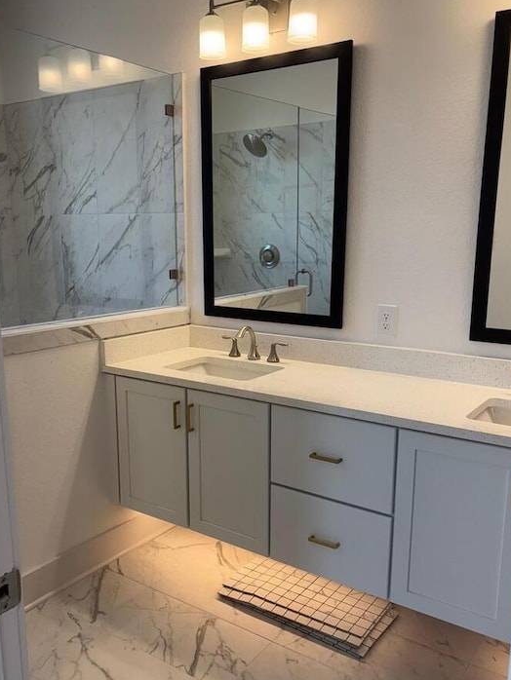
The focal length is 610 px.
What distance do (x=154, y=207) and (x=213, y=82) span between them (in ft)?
1.99

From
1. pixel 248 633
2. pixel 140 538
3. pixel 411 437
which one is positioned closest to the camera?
pixel 411 437

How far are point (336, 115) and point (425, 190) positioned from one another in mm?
448

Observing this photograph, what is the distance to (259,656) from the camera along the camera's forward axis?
2041mm

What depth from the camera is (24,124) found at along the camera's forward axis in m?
2.91

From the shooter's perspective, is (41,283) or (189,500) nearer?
(189,500)

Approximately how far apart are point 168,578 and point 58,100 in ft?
7.37

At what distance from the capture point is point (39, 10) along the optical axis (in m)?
3.12

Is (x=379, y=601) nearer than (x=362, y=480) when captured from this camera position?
No

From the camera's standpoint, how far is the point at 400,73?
7.23 ft

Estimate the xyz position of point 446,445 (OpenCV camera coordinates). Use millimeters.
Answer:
(531, 296, 1715)

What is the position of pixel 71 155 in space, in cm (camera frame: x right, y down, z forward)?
(-86, -87, 289)

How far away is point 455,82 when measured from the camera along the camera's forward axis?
6.90 ft

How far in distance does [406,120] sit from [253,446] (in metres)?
1.27

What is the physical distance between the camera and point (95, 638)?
6.94 ft

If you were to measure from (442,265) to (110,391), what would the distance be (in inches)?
54.6

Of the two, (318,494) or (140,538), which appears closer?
(318,494)

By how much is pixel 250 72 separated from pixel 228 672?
225cm

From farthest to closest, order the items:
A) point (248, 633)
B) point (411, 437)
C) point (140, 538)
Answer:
point (140, 538) > point (248, 633) > point (411, 437)

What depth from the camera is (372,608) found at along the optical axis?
2282 mm

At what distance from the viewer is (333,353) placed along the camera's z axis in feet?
8.09

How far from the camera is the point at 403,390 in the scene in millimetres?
2094

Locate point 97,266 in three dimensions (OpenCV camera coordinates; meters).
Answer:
(-0.77, -0.36, 2.97)
